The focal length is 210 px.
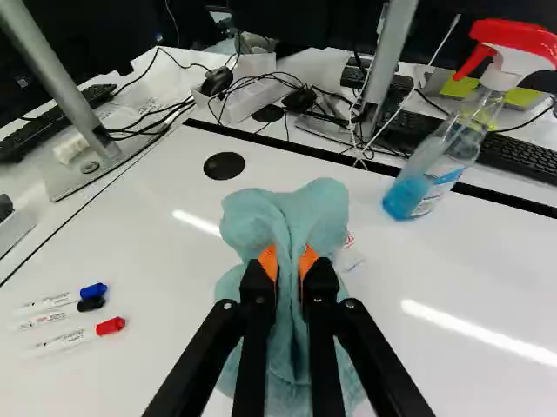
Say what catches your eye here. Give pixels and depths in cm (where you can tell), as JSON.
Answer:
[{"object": "green towel", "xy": [285, 218]}, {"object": "spray bottle", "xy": [452, 148], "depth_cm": 26.5}]

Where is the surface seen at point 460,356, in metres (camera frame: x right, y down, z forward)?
(0.220, 0.177, 0.254)

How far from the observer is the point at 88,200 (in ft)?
1.50

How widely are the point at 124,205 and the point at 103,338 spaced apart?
23.1 cm

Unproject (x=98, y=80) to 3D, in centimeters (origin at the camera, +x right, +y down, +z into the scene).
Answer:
(-73.3, -53.3, 78.7)

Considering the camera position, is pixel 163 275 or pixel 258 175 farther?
pixel 258 175

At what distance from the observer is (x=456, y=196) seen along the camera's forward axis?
15.91 inches

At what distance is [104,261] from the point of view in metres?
0.33

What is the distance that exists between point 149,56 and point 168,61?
12.9cm

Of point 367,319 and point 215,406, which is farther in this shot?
point 215,406

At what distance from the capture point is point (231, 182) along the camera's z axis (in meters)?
0.43

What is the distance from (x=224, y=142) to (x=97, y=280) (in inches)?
14.32

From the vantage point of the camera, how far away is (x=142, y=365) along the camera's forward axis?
9.77 inches

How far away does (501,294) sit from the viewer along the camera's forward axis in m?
0.30

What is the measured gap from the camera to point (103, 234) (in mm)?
354

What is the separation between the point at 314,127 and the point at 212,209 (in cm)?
31.8

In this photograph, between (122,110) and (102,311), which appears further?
(122,110)

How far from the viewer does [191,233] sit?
0.36 meters
